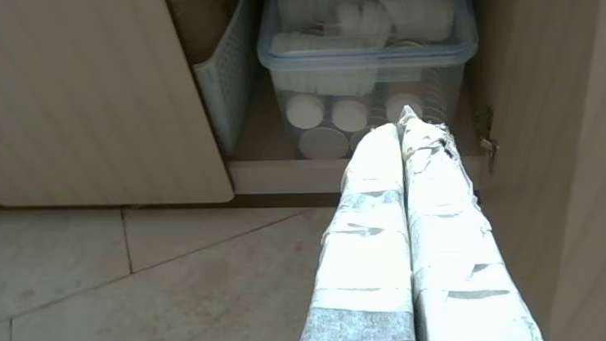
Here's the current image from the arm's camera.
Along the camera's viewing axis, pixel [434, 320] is 75 millimeters out.
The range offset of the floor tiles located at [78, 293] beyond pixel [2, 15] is 236 millimeters.
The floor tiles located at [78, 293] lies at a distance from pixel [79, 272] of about 41 millimeters.
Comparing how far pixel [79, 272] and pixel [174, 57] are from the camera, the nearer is pixel [174, 57].
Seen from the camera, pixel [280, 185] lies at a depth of 877 millimeters.
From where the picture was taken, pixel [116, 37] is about 646 millimeters away.
